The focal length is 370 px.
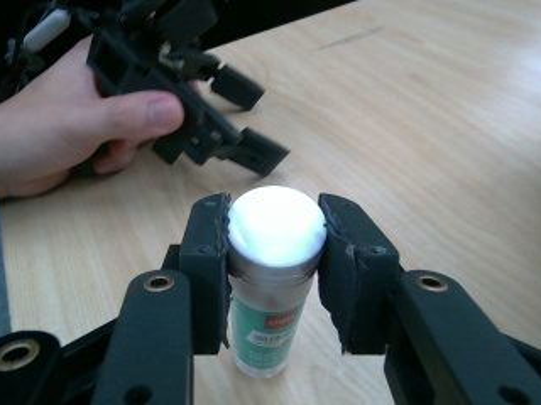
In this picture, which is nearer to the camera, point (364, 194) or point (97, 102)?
point (97, 102)

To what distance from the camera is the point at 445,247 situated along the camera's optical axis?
8.40 inches

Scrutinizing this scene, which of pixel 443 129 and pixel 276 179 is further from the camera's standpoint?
pixel 443 129

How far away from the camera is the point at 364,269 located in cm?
7.6

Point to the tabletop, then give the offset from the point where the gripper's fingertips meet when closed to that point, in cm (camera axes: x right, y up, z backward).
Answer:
(433, 127), offset (12.1, 6.3, -17.2)

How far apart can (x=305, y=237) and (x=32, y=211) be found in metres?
0.231

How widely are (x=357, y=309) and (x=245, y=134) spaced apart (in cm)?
16.4

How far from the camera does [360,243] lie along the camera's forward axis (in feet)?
0.258

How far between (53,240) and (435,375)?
9.25 inches

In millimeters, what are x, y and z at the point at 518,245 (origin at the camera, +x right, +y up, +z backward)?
(136, -24, -213)

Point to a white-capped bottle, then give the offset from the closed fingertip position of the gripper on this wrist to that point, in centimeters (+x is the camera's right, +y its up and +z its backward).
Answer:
(274, 279), offset (0.1, -1.2, 2.4)

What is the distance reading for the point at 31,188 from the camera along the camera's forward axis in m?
0.237

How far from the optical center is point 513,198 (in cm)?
23.6

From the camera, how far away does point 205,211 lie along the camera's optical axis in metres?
0.093

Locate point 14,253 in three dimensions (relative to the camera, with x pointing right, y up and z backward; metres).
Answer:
(-0.162, -0.033, -0.220)

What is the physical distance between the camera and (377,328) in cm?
8.0

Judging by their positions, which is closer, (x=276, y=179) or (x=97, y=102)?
(x=97, y=102)

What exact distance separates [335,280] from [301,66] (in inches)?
12.06

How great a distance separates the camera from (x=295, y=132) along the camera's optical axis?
0.944 feet
